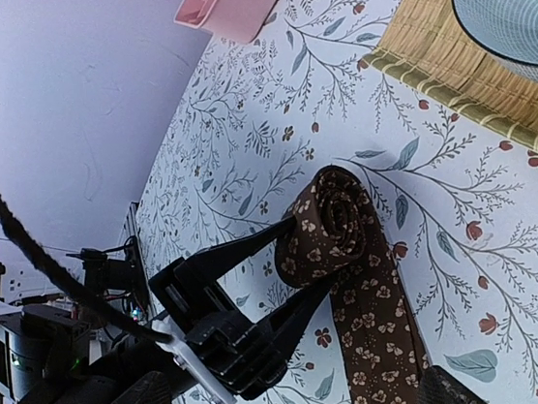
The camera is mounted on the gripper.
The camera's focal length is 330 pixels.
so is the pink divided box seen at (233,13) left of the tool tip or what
yes

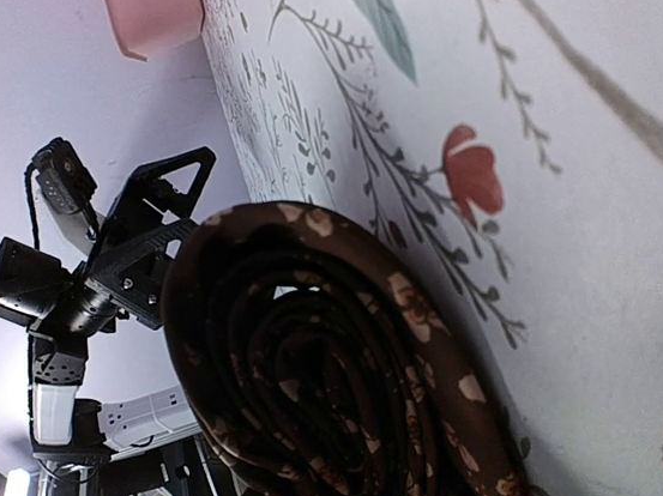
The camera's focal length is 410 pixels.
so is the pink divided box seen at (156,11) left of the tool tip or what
yes

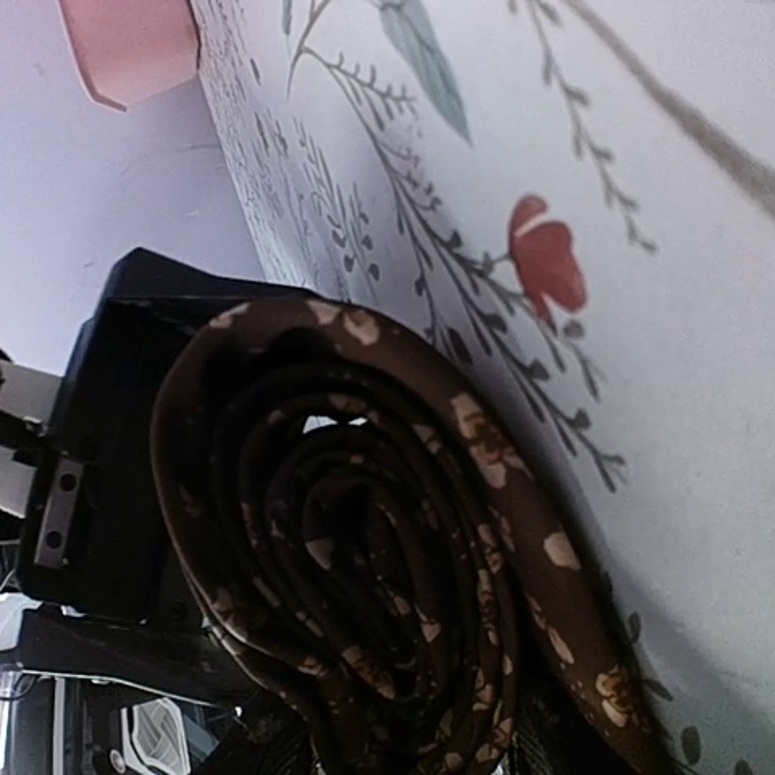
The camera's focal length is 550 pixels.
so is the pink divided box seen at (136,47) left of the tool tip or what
yes

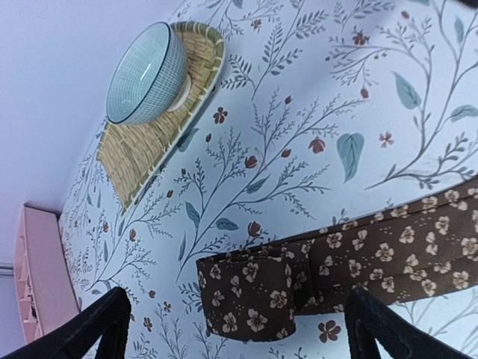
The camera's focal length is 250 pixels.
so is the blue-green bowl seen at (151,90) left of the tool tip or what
yes

